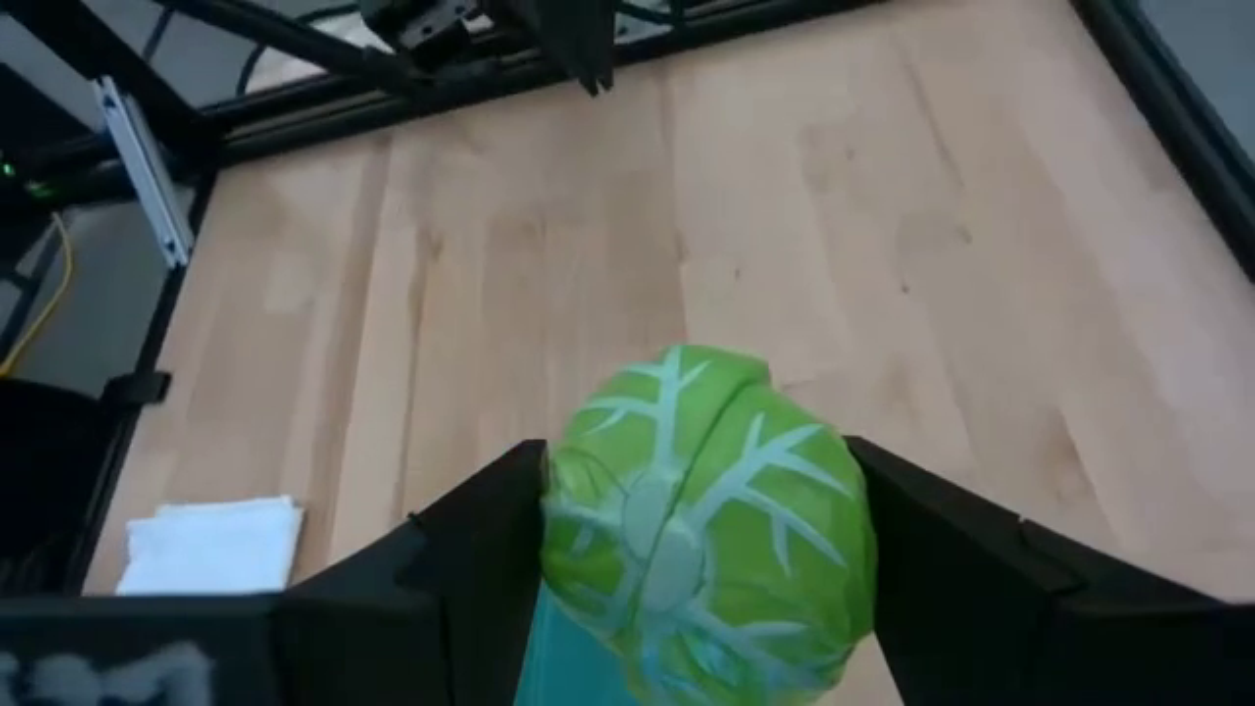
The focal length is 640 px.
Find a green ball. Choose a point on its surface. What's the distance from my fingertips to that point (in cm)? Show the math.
Where the fingertips would meet: pixel (691, 464), depth ≈ 10.9 cm
Green ball: pixel (708, 552), depth ≈ 7.6 cm
Forward = object depth - fingertip depth = 7.6 - 10.9 = -3.3 cm
Right of the fingertips ≈ -0.1 cm
Down from the fingertips ≈ 0.5 cm
Total distance = sqrt(forward^2 + right^2 + down^2) = sqrt((-3.3)^2 + (-0.1)^2 + 0.5^2) = 3.3 cm
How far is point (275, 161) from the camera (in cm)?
57.9
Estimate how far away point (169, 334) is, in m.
0.507
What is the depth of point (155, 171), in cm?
53.1
